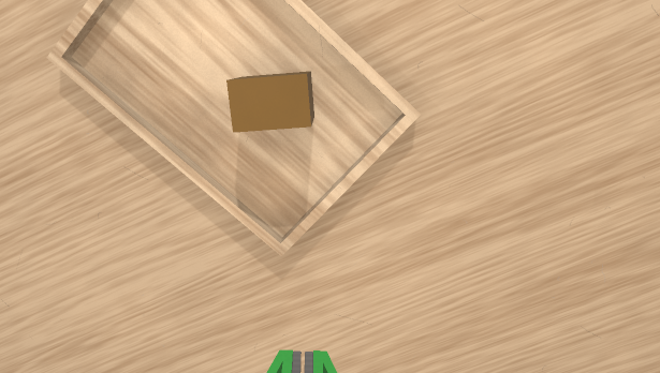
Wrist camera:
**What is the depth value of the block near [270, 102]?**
21.3 centimetres.

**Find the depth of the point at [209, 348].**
Depth: 30.0 centimetres.

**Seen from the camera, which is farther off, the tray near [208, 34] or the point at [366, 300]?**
The point at [366, 300] lies farther out.

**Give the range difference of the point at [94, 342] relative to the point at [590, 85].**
Depth difference is 5.0 centimetres.

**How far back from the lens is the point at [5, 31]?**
Roughly 24.4 centimetres from the viewpoint.

